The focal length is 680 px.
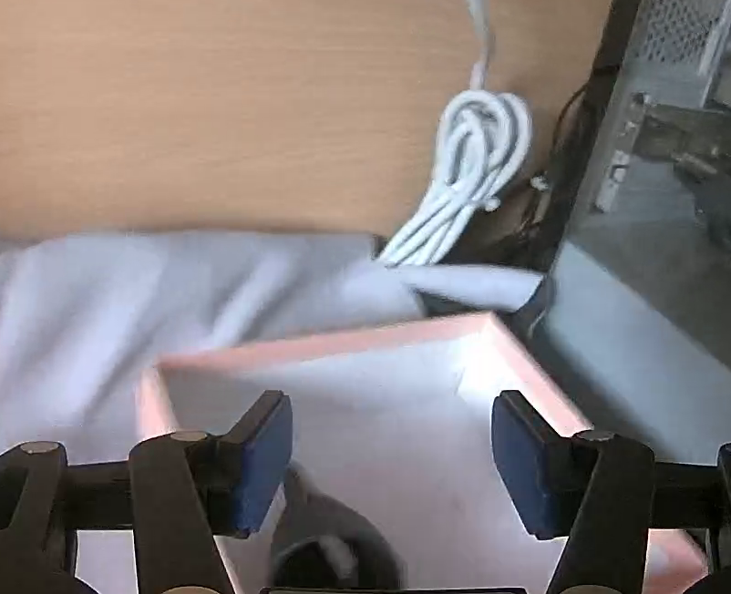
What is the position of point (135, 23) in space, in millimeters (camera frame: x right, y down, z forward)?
(-112, -129, 295)

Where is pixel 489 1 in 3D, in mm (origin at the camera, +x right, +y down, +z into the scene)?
(75, -178, 380)

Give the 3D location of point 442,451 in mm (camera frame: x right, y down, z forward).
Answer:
(41, 83, 357)

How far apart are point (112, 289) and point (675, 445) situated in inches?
12.00

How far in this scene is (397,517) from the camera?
314mm

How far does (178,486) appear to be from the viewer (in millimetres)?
85

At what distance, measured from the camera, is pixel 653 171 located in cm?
34.9

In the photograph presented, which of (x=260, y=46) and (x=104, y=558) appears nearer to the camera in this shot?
(x=104, y=558)

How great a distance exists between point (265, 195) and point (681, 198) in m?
0.235

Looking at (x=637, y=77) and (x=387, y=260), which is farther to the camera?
(x=387, y=260)

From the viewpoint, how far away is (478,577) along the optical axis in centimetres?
29.1

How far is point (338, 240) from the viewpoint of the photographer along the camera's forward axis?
41.9 centimetres

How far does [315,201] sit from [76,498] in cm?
33.4

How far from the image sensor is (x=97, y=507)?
0.281ft

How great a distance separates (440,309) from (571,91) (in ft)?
0.611

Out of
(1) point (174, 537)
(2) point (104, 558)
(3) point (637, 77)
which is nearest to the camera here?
(1) point (174, 537)

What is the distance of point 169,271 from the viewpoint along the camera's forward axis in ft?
1.093

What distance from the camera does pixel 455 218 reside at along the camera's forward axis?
40.3 centimetres

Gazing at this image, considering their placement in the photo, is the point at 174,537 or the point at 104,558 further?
the point at 104,558

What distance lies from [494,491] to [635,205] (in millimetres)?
177

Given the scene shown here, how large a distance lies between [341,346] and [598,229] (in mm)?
169

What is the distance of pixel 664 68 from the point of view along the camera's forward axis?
0.315 metres

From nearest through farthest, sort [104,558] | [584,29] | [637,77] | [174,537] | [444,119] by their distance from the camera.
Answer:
[174,537]
[104,558]
[637,77]
[444,119]
[584,29]
